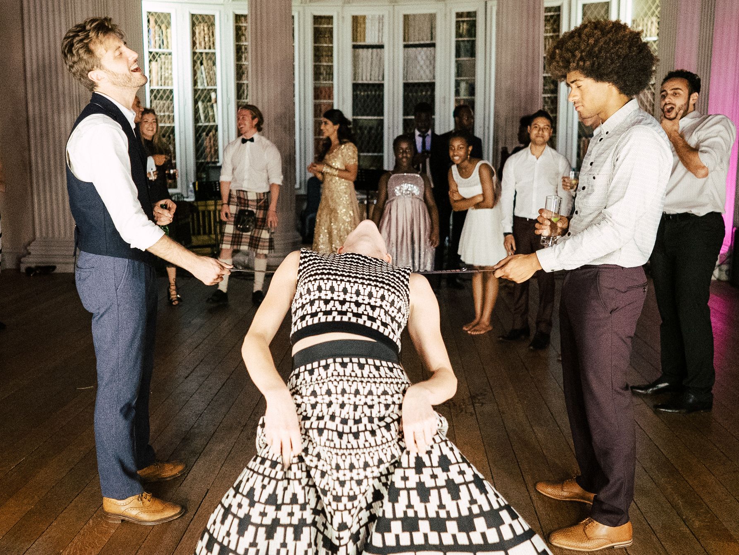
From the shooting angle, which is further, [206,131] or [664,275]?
[206,131]

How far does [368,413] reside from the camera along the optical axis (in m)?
1.74

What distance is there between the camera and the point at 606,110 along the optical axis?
2473 mm

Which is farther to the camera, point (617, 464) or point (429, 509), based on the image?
point (617, 464)

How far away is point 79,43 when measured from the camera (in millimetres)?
2492

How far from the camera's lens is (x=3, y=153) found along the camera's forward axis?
26.8ft

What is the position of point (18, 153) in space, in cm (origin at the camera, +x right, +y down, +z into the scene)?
(-390, -137, 818)

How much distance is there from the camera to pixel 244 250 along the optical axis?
9.12 metres

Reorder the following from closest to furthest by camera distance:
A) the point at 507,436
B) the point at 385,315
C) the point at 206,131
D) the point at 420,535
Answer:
the point at 420,535 → the point at 385,315 → the point at 507,436 → the point at 206,131

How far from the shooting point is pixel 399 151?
6.32 metres

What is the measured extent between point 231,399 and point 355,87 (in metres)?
7.90

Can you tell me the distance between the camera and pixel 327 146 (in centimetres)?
657

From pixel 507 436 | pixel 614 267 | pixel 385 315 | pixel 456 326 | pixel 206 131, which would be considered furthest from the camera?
pixel 206 131

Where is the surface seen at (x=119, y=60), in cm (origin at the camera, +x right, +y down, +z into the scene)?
(-86, -74, 253)

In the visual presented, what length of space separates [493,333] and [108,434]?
141 inches

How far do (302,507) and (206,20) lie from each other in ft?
33.3

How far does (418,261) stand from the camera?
21.1 ft

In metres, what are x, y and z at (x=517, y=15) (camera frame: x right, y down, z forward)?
(1.62, -2.88, 8.11)

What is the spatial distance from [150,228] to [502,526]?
145 cm

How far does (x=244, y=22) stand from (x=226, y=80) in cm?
89

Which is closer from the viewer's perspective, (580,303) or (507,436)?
(580,303)

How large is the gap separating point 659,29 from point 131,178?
7.38 metres

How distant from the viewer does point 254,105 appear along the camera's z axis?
7.72m
